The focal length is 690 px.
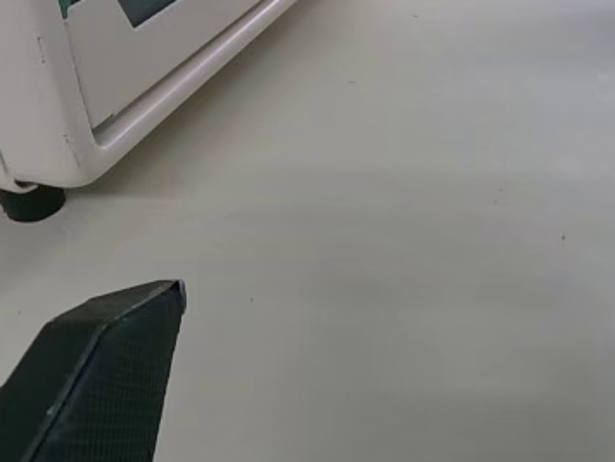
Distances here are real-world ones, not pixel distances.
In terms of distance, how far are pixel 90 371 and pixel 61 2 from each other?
11.5 centimetres

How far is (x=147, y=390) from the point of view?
8.5 cm

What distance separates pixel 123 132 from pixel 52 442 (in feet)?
0.442

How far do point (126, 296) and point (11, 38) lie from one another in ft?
0.310

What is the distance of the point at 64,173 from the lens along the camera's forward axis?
17.8cm

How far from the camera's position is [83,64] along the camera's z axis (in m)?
0.171

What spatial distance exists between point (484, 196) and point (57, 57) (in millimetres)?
116

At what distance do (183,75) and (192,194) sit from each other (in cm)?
3.6

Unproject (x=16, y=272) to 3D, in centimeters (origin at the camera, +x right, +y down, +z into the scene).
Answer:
(-7.7, 1.1, 18.7)

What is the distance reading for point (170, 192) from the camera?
20.8cm

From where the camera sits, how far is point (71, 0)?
16.3 centimetres

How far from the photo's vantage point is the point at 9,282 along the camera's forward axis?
0.184 m

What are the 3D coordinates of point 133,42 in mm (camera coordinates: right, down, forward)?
(-45, -50, 186)

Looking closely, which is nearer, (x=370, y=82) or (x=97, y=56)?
(x=97, y=56)

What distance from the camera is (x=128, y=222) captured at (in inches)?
7.84

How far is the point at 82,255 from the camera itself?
19.0 cm

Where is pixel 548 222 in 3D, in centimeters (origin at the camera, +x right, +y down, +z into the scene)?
(6.6, -0.2, 18.3)

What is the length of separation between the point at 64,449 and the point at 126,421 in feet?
0.042

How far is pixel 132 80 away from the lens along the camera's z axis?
188 millimetres
